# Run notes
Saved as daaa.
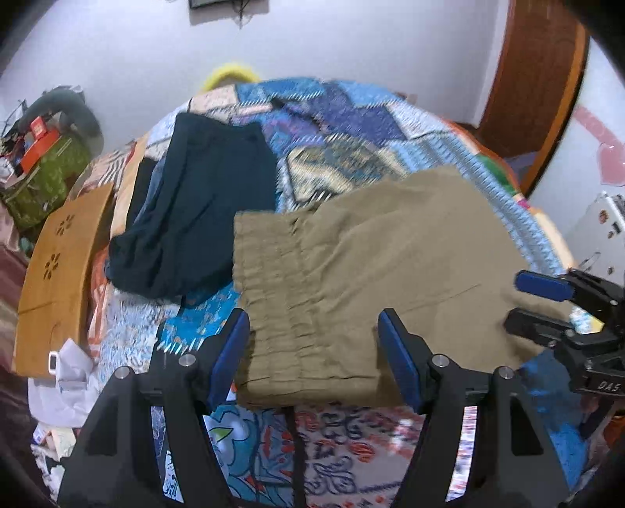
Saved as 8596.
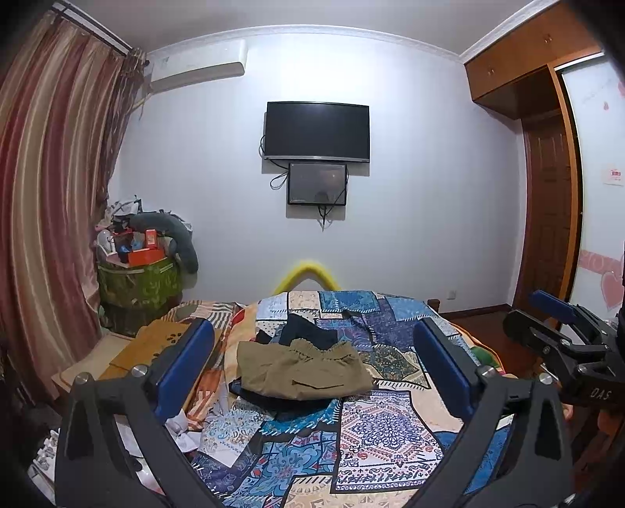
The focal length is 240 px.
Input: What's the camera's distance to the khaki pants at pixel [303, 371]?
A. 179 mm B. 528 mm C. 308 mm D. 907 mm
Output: B
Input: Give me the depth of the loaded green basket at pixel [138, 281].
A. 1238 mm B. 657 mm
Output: A
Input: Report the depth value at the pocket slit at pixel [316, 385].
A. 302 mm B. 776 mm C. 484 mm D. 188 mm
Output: C
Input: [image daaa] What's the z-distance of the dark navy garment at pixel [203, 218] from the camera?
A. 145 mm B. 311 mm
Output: B
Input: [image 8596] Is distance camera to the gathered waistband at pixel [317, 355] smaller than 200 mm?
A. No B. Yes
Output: A
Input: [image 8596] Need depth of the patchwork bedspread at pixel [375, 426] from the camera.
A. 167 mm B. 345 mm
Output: B
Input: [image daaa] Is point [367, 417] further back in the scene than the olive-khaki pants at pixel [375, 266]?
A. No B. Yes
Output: A
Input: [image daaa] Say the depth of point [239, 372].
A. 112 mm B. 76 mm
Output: A
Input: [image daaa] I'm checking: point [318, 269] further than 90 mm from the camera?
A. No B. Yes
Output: B
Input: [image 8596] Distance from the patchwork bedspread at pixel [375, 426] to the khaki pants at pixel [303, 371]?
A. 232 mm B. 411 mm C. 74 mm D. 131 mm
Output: A
